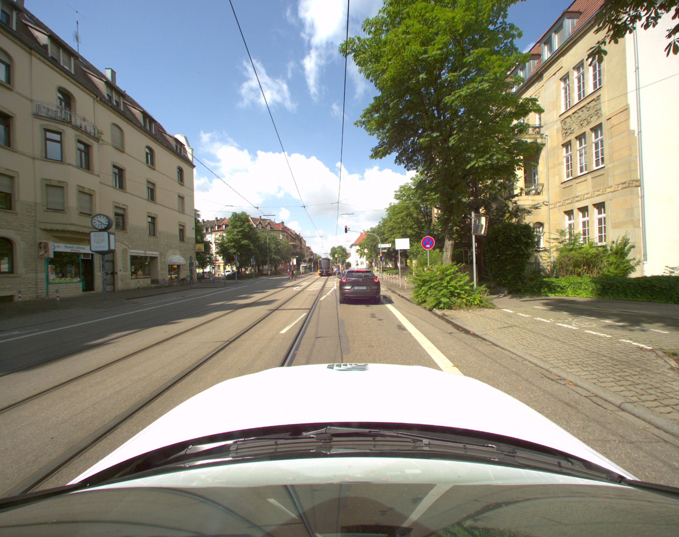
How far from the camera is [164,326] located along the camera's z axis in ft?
24.2

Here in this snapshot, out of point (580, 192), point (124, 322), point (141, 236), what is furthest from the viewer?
point (141, 236)

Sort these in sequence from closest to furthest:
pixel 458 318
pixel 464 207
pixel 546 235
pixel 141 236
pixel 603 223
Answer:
pixel 458 318
pixel 464 207
pixel 603 223
pixel 546 235
pixel 141 236

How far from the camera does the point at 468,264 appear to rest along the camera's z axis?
595 inches

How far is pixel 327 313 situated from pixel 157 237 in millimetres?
26022

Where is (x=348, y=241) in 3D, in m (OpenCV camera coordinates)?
(1.06, -6.57, 65.22)

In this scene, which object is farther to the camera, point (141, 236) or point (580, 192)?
point (141, 236)

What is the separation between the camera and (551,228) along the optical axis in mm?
16259

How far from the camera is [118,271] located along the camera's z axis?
21149 mm

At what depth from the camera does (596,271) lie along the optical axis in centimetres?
1279

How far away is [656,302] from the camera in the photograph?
346 inches

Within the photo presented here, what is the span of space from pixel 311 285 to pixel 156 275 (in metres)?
16.4

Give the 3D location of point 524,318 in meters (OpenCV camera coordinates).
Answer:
(4.87, 1.38, 6.87)

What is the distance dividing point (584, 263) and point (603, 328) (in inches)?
408

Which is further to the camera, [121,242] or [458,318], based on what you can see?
[121,242]

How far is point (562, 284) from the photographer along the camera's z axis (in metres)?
10.7

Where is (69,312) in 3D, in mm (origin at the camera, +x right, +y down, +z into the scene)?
(-12626, 2063, 11662)

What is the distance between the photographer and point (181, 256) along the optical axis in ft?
98.9

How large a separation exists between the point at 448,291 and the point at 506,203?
31.5 ft

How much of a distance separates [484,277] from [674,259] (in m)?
7.88

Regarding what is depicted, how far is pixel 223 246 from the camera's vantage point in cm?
5302

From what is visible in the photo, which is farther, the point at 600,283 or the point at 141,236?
the point at 141,236

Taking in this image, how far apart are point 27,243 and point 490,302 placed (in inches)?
978
